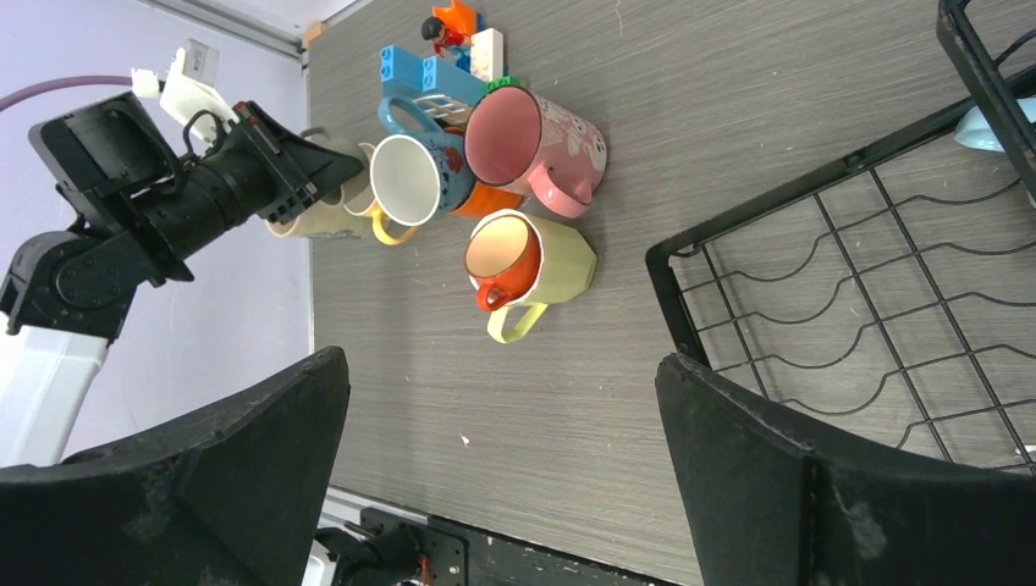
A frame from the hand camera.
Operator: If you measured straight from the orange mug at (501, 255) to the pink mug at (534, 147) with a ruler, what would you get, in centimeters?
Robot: 9.3cm.
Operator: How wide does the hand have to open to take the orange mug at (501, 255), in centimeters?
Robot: 6.4cm.
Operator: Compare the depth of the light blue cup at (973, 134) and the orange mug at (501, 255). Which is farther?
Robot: The orange mug.
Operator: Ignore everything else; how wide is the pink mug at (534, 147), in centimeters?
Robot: 8.1cm.
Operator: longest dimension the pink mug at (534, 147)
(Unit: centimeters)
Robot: 13.4cm.
